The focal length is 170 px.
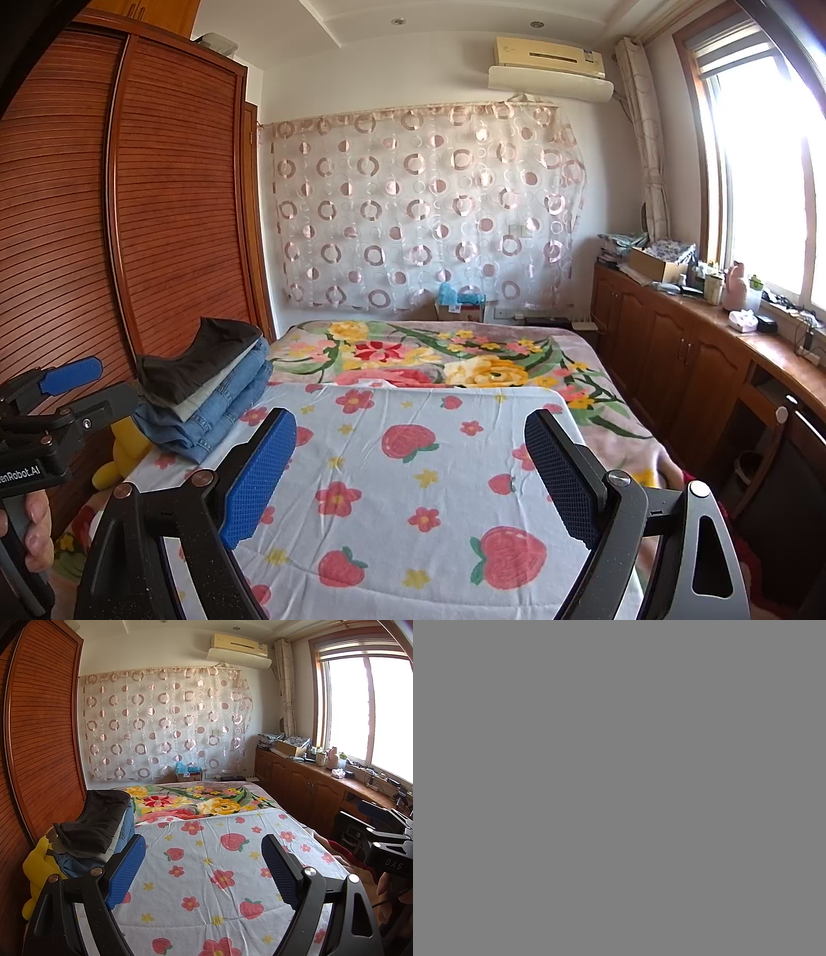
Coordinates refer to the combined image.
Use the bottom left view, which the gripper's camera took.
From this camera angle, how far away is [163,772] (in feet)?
7.331

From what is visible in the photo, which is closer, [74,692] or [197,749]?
[74,692]

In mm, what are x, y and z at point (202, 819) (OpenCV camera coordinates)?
(-14, 104, 554)

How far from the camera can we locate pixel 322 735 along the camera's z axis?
1.720m

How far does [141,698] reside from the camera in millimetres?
1792

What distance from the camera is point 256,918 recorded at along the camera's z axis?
0.237m

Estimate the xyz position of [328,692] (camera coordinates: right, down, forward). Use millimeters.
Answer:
(1509, -1199, 1450)

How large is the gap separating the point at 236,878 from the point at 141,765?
2.071 m

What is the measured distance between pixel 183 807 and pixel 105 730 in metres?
1.555

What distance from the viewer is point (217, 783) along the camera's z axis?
5.488 ft

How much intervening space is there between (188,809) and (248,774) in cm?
159.6

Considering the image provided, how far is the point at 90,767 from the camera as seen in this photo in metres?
1.924

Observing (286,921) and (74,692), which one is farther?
(74,692)

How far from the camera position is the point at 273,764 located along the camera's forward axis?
2064mm

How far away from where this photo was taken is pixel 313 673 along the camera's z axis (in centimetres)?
145.5

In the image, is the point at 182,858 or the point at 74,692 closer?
the point at 182,858

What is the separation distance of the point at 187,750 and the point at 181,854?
6.344 ft
